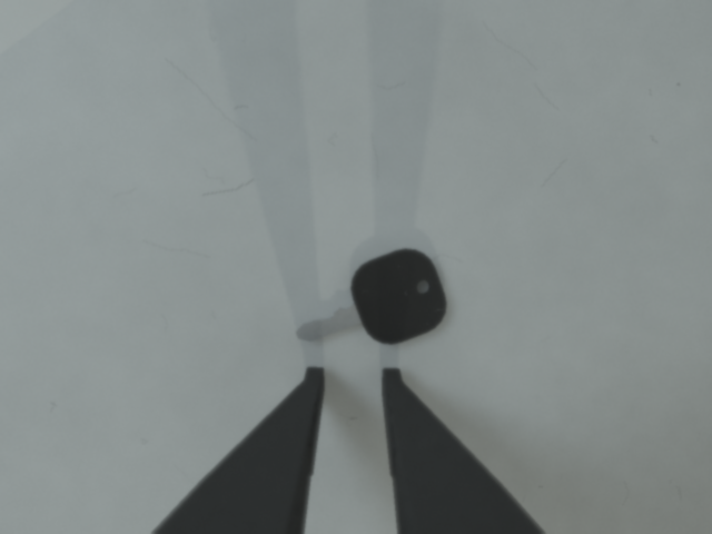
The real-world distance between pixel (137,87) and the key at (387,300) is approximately 0.09 m.
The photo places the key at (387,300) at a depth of 0.11 m.
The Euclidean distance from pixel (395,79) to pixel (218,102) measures 0.05 m.
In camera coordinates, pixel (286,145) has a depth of 0.11 m.
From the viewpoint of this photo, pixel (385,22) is 0.11 m away.
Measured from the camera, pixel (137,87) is 0.10 m away.
